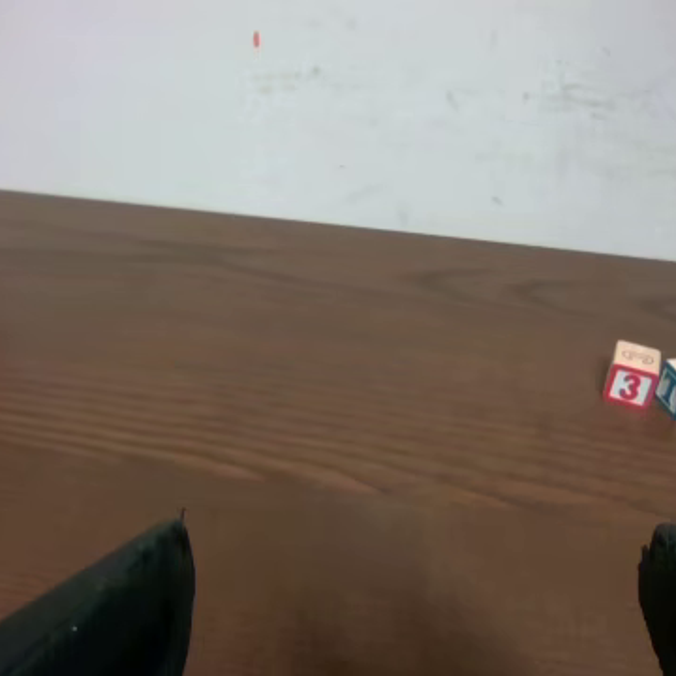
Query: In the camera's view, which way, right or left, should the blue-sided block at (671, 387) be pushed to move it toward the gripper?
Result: left
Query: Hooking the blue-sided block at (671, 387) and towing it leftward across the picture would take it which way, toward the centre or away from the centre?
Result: toward the centre
